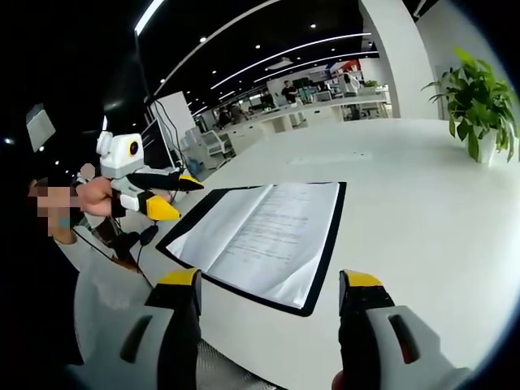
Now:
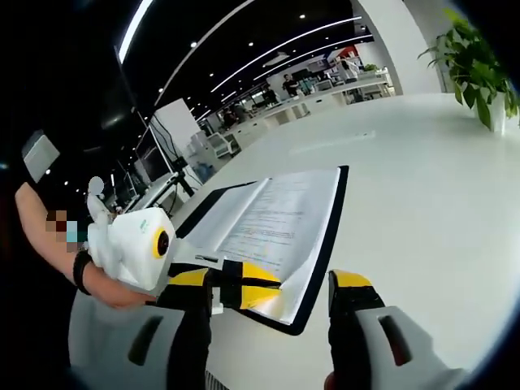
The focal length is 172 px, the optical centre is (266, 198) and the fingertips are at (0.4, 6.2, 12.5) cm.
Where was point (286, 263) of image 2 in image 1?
[295, 258]
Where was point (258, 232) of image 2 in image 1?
[267, 232]
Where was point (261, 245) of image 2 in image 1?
[271, 243]
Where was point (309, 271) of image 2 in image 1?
[315, 267]
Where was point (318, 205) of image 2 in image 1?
[320, 214]
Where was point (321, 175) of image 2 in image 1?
[322, 188]
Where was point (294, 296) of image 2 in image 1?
[303, 286]
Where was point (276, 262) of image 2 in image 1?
[285, 257]
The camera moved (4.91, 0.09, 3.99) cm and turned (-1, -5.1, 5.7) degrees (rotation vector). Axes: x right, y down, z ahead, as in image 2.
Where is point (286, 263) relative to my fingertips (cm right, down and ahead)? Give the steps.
Same point in image 1: (295, 258)
Lens distortion: small
With the camera's turn undone = (295, 258) rotated by (1, 5.1, -5.7) degrees = (317, 252)
Disparity in x = 317 - 286 = 31 px
Pixels from centre = 317 - 266 = 51 px
Depth = (focal length · move right - pixels from centre · move ahead) / disparity = (172 · 4.91 - 51 · 3.99) / 31 = (844.52 - 203.49) / 31 = 641.03 / 31 = 20.7 cm
Right of the camera ≈ 2.6 cm
Down from the camera ≈ 8.2 cm
From the fingertips = (right, down, depth) - fingertips = (2.6, 8.2, 20.7) - (0.4, 6.2, 12.5) = (2.2, 2.0, 8.2) cm
Between the fingers? no
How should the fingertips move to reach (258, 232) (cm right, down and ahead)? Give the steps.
Same point in image 1: (267, 232)
Lens distortion: small
With the camera's turn undone = (267, 232) rotated by (1, 5.1, -5.7) degrees = (286, 228)
Disparity in x = 286 - 258 = 28 px
Pixels from centre = 286 - 266 = 20 px
Depth = (focal length · move right - pixels from centre · move ahead) / disparity = (172 · 4.91 - 20 · 3.99) / 28 = (844.52 - 79.8) / 28 = 764.72 / 28 = 27.3 cm
Right of the camera = (x - centre x) · depth / focal length = (258 - 266) · 27.3 / 172 = -1.3 cm
Down from the camera = (y - centre y) · depth / focal length = (232 - 198) · 27.3 / 172 = 5.4 cm
From the fingertips = (right, down, depth) - fingertips = (-1.3, 5.4, 27.3) - (0.4, 6.2, 12.5) = (-1.7, -0.8, 14.8) cm
Between the fingers? no
